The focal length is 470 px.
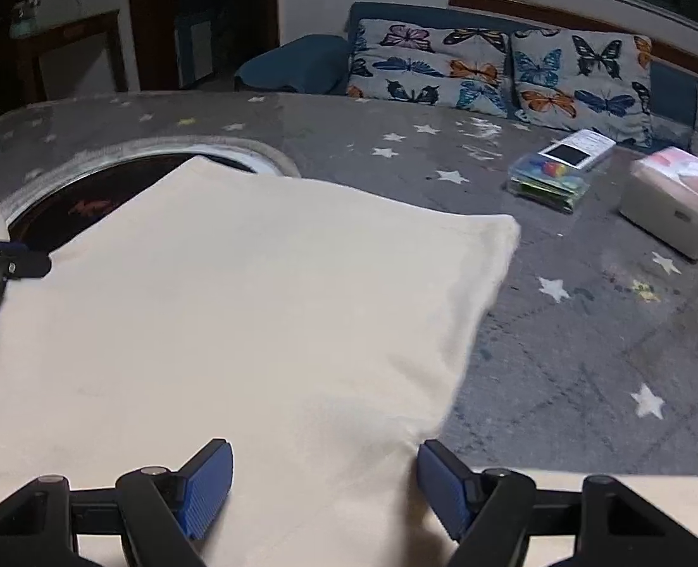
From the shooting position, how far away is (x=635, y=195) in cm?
35.1

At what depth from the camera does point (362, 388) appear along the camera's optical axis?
8.05 inches

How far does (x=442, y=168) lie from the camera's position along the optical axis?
0.415 metres

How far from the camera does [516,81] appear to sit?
170.9 centimetres

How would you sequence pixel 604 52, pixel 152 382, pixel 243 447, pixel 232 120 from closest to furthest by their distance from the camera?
pixel 243 447, pixel 152 382, pixel 232 120, pixel 604 52

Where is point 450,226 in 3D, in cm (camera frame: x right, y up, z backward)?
(6.8, 3.9, -31.3)

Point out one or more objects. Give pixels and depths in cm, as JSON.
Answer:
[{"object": "tissue box", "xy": [673, 208], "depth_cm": 32.3}, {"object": "cream T-shirt", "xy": [230, 303], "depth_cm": 25.1}, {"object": "grey star-patterned table", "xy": [610, 328], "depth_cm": 25.3}, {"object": "small case", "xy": [553, 176], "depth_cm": 38.0}]

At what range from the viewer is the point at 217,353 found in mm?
221

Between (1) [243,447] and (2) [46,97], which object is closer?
(1) [243,447]

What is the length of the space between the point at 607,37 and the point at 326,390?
2.015 metres

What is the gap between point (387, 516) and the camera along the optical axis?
0.159m

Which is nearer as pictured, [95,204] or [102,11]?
[95,204]

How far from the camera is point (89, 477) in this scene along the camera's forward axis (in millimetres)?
154

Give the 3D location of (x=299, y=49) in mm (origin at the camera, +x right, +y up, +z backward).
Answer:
(-169, 852, -1555)

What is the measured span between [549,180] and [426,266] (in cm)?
17.9

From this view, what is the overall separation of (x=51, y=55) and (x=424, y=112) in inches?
109.41

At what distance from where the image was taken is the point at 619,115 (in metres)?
1.608

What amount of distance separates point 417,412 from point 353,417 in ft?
0.092
